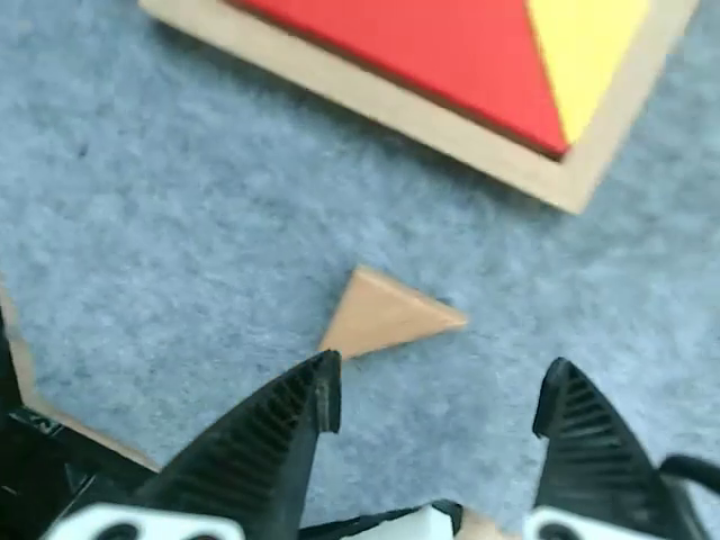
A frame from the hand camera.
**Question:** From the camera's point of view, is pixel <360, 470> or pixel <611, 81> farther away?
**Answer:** Pixel <360, 470>.

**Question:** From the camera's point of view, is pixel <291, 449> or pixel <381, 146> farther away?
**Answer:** Pixel <381, 146>.

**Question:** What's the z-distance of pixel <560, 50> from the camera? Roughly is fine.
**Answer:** 12 cm.

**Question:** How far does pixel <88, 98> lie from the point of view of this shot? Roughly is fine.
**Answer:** 14 cm.

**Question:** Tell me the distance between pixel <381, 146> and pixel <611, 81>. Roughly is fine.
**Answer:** 6 cm.

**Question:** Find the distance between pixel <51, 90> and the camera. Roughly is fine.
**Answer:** 14 cm.

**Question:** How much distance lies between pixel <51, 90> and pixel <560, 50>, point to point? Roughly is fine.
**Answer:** 13 cm.

